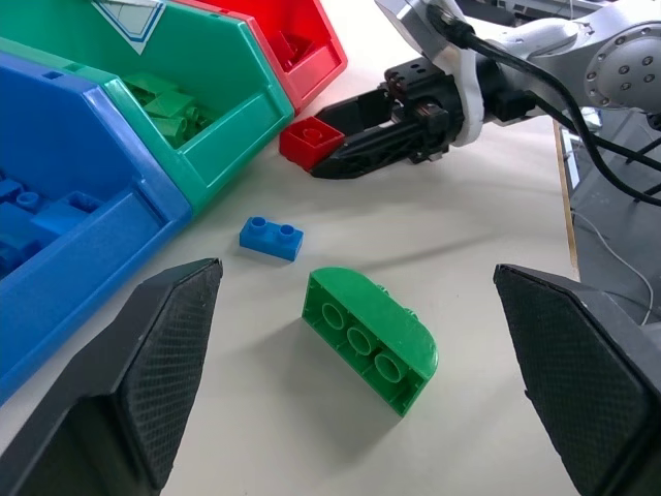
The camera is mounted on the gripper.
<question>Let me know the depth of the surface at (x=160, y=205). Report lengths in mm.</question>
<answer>164mm</answer>
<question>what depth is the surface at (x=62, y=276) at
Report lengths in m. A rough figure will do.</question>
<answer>0.13m</answer>
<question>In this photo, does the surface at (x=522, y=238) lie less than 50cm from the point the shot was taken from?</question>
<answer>yep</answer>
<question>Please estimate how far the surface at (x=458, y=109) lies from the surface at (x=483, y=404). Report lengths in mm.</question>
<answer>171mm</answer>
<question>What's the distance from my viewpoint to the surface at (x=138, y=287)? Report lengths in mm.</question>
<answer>76mm</answer>
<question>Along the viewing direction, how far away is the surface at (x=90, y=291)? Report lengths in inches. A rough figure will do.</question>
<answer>5in</answer>
